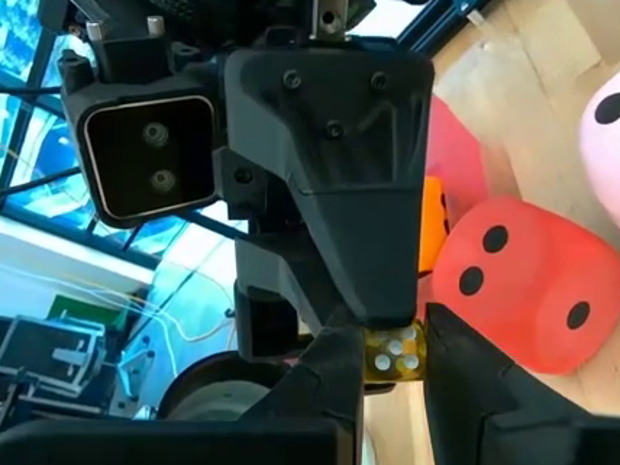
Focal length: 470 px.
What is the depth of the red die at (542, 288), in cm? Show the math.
True span ≈ 11.5 cm
Edge pixels: (456, 223), (607, 337)
Apparent span = √((607 - 456)² + (337 - 223)²) = 189 px
Depth = focal length × true span / apparent span = 470 × 11.5 / 189 = 28.6 cm
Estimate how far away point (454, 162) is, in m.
0.440
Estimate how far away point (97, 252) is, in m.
3.831
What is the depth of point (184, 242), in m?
3.879
